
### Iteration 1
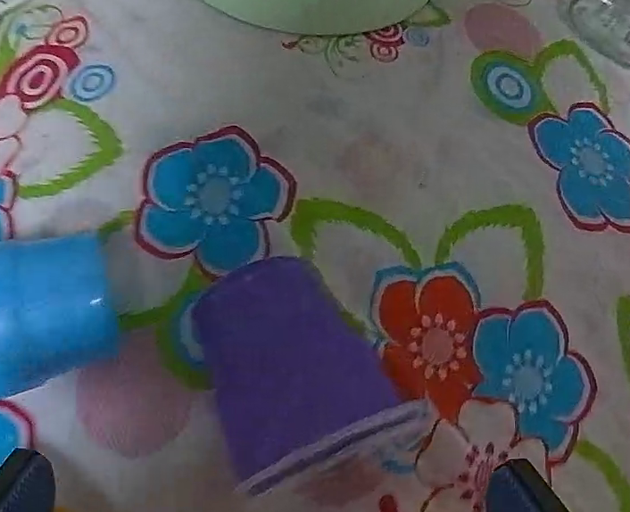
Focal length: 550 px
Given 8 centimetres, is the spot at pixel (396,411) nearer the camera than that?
No
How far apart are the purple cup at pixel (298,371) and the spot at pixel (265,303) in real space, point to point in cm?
That's roughly 3.0 centimetres.
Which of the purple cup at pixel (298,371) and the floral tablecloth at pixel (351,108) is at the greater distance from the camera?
It would be the floral tablecloth.
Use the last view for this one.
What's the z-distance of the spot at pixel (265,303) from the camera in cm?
Roughly 19.3 centimetres from the viewpoint.

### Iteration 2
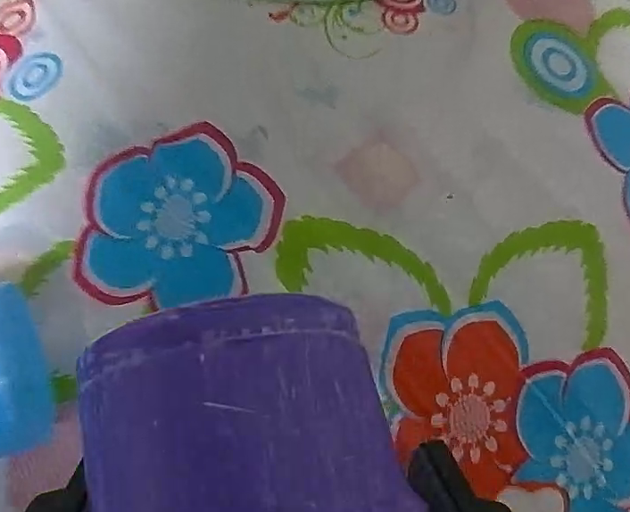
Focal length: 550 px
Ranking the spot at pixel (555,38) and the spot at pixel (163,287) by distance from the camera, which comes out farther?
The spot at pixel (555,38).
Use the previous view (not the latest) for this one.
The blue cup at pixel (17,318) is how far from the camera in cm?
17.5 centimetres or so.
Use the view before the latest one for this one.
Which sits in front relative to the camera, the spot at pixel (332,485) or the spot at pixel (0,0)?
Pretty sure it's the spot at pixel (332,485).
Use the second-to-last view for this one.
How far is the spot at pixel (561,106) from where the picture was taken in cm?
Looks like 31.4 centimetres.
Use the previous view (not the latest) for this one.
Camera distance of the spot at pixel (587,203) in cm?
Estimated at 28.8 centimetres.
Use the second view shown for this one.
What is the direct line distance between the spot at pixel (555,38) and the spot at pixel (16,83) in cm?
I get 26.1 centimetres.
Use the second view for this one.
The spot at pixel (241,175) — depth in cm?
Close to 20.5 centimetres.
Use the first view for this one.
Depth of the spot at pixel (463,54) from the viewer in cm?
It's 31.9 centimetres away.
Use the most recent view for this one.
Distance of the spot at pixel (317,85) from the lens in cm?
It's roughly 22.2 centimetres from the lens.
